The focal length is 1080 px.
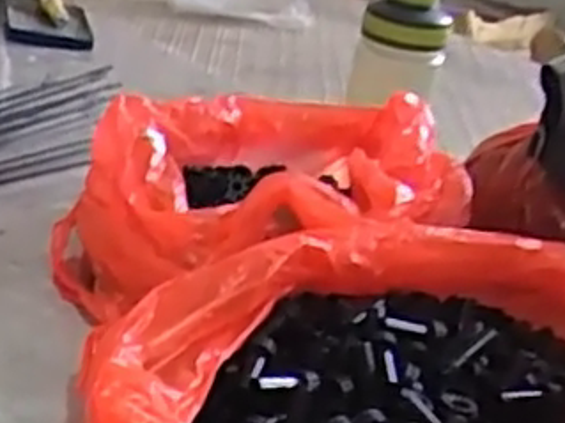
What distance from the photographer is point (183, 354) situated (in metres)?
0.53

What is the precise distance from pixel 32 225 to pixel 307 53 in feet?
2.48

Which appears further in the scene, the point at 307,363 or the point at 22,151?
the point at 22,151

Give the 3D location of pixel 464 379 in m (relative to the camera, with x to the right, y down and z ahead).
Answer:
(0.095, 0.088, 0.572)

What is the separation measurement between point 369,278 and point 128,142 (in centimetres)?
20.6

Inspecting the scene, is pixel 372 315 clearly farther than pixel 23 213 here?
No

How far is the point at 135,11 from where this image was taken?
1.49 m

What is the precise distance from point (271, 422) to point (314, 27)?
3.426ft

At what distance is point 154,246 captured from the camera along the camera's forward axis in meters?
0.65

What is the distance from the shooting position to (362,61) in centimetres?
89.5

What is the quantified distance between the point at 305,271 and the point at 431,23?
33.8 centimetres

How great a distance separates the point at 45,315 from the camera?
0.67m

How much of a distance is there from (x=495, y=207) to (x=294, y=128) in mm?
171

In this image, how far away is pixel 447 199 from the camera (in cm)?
75.2

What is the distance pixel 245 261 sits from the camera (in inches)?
22.23

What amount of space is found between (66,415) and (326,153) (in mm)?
383

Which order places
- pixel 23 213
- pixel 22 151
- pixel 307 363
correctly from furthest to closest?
pixel 22 151, pixel 23 213, pixel 307 363

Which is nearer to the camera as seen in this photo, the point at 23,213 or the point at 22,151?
the point at 23,213

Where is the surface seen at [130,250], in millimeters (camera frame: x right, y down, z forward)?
(-93, 24, 657)

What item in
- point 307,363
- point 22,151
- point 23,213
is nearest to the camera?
point 307,363

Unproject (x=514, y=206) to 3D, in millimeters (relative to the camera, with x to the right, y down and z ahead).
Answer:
(171, -3, 827)

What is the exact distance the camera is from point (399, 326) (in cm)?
59.4

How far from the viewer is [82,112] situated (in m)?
0.96
